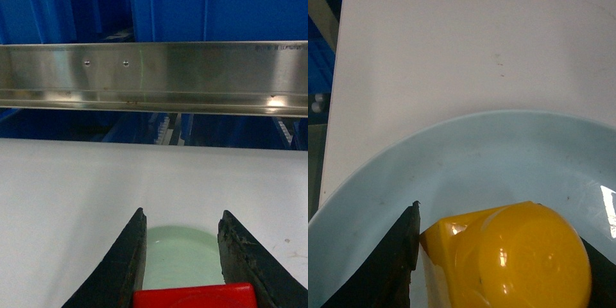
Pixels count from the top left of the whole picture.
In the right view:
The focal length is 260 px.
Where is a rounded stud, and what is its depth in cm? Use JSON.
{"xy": [514, 257], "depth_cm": 6.0}
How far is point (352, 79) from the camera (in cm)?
15.6
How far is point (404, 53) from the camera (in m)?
0.161
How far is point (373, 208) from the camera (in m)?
0.120
